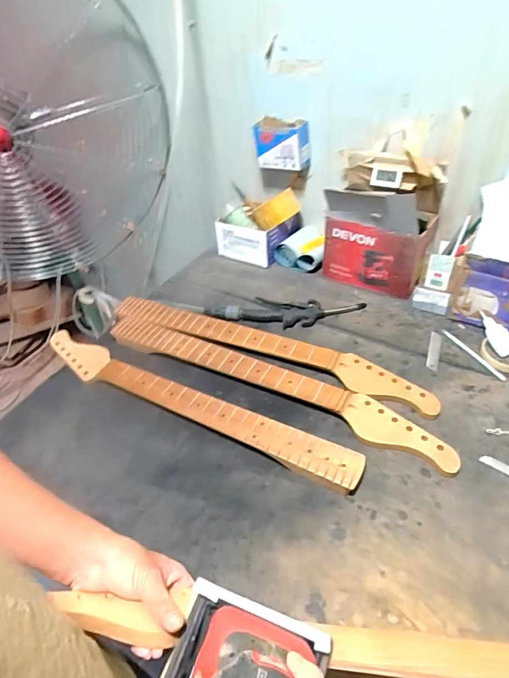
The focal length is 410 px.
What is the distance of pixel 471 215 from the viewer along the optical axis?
764mm

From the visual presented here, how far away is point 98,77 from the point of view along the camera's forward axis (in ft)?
2.853

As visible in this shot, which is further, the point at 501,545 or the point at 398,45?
the point at 398,45

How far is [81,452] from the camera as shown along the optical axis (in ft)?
2.028

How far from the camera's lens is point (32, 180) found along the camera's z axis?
3.237 ft

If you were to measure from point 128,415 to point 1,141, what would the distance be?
2.198 ft

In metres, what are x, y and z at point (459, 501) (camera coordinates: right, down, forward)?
(0.270, 0.214, 0.530)

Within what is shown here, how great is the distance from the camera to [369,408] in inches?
24.88

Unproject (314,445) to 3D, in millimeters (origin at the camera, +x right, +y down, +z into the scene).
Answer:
(86, 153, 583)

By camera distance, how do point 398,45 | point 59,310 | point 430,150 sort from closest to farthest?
point 398,45
point 430,150
point 59,310

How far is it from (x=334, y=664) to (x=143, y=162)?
3.531 ft

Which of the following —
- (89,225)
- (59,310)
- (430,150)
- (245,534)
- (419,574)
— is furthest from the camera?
(59,310)

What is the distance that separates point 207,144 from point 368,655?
1.046 meters

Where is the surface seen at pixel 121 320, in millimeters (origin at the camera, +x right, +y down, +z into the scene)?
(-269, -38, 833)

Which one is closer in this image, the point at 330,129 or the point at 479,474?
the point at 479,474

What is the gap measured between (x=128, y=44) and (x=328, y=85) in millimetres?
412

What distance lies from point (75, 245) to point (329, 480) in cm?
92.8

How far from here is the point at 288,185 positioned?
953 mm

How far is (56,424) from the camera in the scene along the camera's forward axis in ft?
2.154

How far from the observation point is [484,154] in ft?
2.291

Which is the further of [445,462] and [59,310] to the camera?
[59,310]

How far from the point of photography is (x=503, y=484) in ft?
1.763

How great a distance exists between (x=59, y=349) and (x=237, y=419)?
39.7 centimetres
